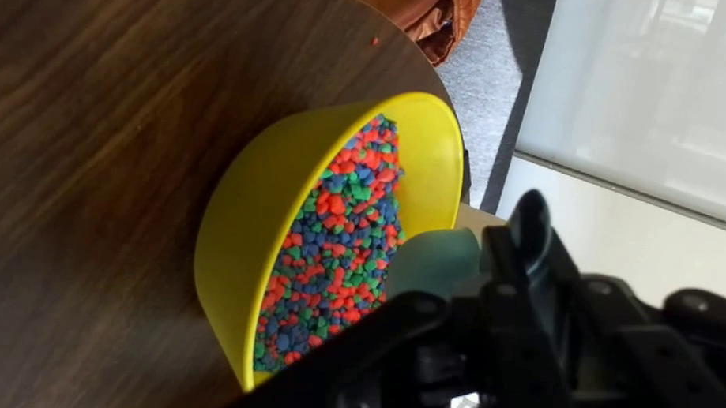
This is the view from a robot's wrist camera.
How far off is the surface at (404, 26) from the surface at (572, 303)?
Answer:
Around 76.5 cm
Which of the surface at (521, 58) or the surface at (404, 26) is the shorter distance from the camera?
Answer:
The surface at (404, 26)
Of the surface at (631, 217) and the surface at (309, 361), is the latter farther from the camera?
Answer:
No
